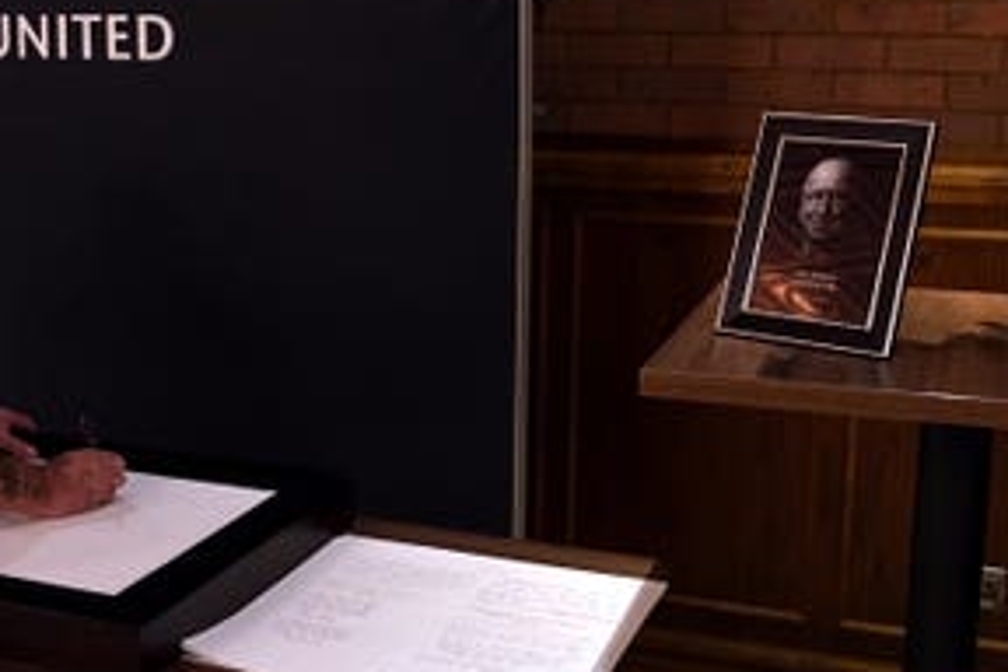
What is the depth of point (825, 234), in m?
1.638
